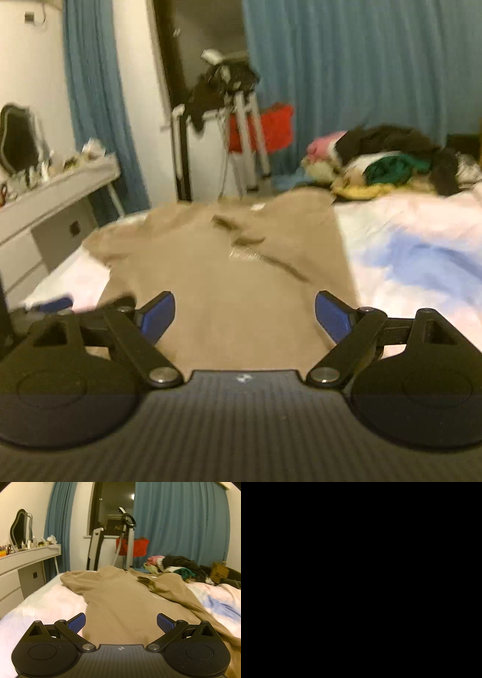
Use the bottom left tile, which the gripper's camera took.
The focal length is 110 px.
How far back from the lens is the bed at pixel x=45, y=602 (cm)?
~28cm
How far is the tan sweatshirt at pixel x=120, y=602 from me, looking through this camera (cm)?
~32cm
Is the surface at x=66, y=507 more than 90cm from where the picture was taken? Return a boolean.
True
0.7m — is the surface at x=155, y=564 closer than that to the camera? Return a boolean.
False
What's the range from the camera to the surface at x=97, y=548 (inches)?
~41in
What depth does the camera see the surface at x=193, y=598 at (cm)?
~36cm
